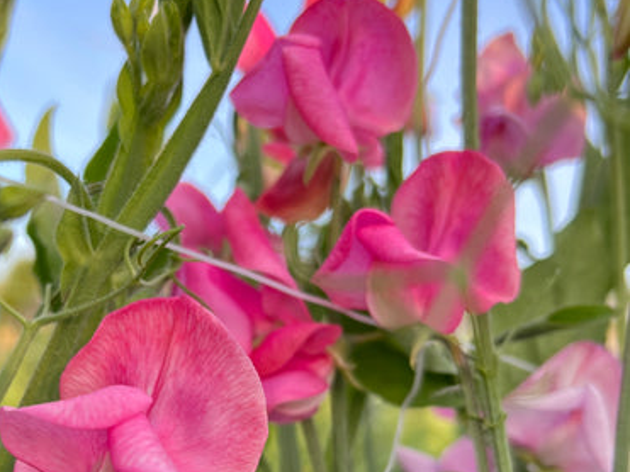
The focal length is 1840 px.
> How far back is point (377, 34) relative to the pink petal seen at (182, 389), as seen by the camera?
about 0.085 m
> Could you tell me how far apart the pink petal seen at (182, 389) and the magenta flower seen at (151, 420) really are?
about 0.008 m
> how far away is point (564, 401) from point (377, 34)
about 0.103 m
